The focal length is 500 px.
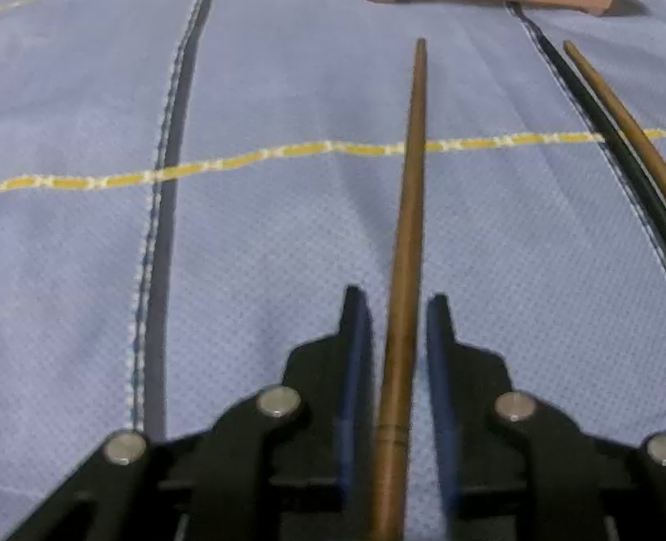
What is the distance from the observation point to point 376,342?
0.125 meters

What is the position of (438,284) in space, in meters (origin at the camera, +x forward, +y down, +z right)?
(0.135, 0.004, 0.029)

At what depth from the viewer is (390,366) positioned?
0.118 meters

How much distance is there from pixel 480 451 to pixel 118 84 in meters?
0.183

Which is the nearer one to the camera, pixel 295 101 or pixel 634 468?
pixel 634 468

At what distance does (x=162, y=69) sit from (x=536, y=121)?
0.499 ft

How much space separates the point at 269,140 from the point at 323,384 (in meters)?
0.099

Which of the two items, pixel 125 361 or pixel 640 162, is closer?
pixel 125 361

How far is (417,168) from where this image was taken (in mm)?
156

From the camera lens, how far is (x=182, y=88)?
0.581 ft

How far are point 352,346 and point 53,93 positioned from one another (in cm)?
16.7

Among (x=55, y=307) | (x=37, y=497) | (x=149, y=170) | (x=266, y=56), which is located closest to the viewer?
(x=37, y=497)

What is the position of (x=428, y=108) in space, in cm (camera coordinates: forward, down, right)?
(17.6, -6.0, 3.5)

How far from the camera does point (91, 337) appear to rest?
123mm

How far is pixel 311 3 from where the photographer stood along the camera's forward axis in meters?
0.218

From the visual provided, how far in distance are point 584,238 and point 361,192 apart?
0.239ft

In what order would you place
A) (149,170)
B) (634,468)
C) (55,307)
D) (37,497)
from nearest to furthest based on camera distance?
(634,468) → (37,497) → (55,307) → (149,170)

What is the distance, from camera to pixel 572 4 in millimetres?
224

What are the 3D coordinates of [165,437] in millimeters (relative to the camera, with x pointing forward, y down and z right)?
(110, 41, -40)

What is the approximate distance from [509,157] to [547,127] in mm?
27

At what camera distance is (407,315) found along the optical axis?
0.420ft

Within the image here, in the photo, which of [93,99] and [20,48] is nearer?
[93,99]

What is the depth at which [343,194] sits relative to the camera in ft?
0.496
